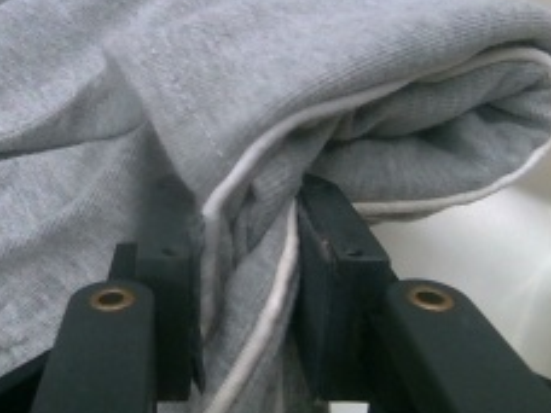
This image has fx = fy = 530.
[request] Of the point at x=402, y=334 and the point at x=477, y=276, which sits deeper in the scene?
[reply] the point at x=477, y=276
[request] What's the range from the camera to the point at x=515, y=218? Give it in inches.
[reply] 8.0 inches
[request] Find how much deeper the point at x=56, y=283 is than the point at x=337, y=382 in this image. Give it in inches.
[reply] 1.3 inches
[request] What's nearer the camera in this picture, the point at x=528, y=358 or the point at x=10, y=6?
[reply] the point at x=10, y=6
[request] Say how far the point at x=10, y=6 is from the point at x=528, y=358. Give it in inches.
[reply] 7.5 inches
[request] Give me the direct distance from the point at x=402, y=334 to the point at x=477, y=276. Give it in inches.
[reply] 5.4 inches
